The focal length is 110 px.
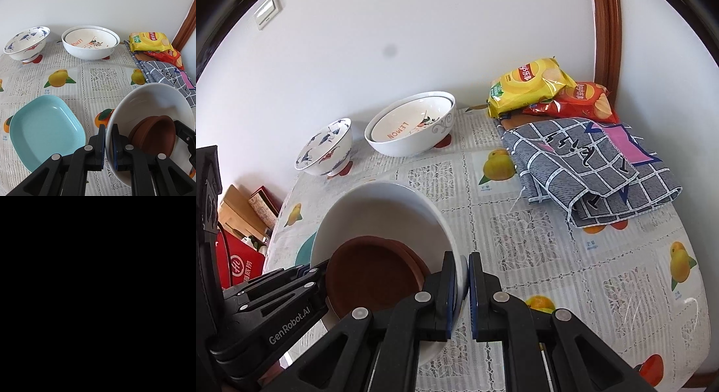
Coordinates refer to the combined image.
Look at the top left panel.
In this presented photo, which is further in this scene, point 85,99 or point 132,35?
point 132,35

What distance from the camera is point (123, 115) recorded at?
110mm

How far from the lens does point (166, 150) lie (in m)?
0.100

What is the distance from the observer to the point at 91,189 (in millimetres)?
152

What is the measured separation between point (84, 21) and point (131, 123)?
1.419ft

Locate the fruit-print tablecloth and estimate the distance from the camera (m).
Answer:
[92,79], 0.294 m

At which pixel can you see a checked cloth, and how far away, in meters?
(166, 73), 0.307 meters

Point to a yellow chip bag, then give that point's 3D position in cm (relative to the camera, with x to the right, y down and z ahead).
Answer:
(151, 41), at (20.6, -23.0, 33.9)

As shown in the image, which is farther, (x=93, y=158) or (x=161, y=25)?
(x=161, y=25)

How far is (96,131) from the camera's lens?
22.0cm

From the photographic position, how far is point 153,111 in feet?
0.410

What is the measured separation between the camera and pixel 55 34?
0.370 m

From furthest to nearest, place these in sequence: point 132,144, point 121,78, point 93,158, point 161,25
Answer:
point 161,25 > point 121,78 > point 132,144 > point 93,158

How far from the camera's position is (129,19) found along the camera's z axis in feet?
1.205

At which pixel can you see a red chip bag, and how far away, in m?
(169,56), 0.355 m

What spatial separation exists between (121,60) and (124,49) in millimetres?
90

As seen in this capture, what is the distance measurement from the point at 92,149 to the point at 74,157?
1.6cm

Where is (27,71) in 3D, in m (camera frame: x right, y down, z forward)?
(-0.232, -0.085, 0.281)

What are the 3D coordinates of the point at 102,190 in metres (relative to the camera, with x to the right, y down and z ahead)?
(0.003, 0.186, 0.153)

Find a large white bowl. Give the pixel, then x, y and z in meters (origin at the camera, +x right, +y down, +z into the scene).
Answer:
[154, 101], at (0.071, 0.004, 0.120)

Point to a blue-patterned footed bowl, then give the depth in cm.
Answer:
(27, 41), 31.5 cm

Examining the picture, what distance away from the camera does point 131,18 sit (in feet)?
1.183

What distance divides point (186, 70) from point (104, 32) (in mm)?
525
